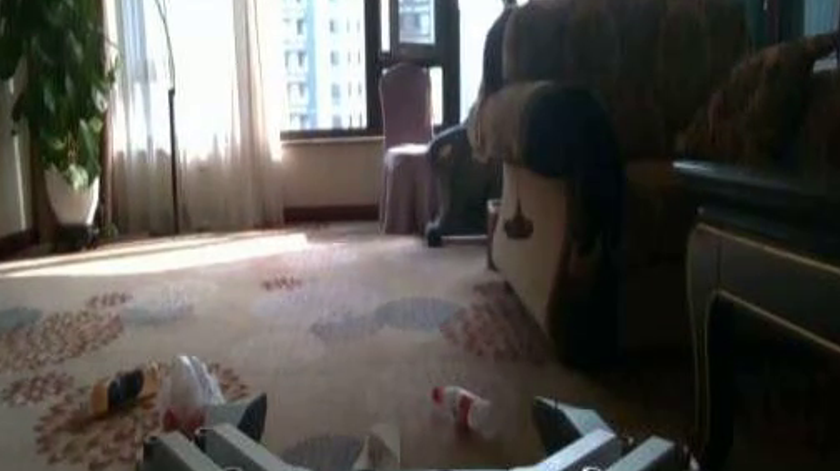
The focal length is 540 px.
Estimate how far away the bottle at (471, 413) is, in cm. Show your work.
Physical size ≈ 18.3 cm
Edges: (432, 394), (494, 425)
Apparent size = √((494 - 432)² + (425 - 394)²) = 69 px
Distance = focal length × physical size / apparent size = 540 × 18.3 / 69 = 143.2 cm
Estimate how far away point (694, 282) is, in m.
1.17
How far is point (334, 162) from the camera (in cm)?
410.7
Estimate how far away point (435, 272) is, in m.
2.69
